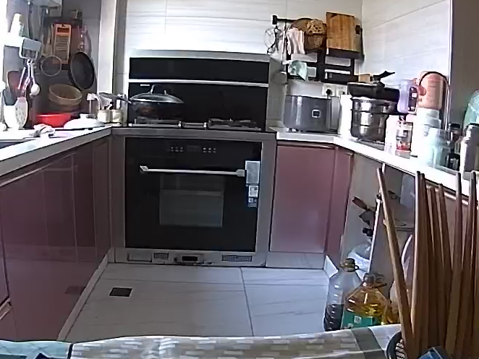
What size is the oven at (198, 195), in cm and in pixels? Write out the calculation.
Physical size: about 87.2 cm
Edges: (115, 193), (271, 198)
Size in the image = sqrt((271 - 115)^2 + (198 - 193)^2) = 156 px
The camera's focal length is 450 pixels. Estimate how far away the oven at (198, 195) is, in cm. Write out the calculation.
Distance from the camera = focal length * physical size / size in the image = 450 * 87.2 / 156 = 251.5 cm
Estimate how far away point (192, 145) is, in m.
2.380
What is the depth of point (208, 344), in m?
0.398
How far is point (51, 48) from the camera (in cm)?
243.1
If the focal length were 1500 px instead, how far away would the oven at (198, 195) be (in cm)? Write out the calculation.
Distance from the camera = focal length * physical size / size in the image = 1500 * 87.2 / 156 = 838.5 cm
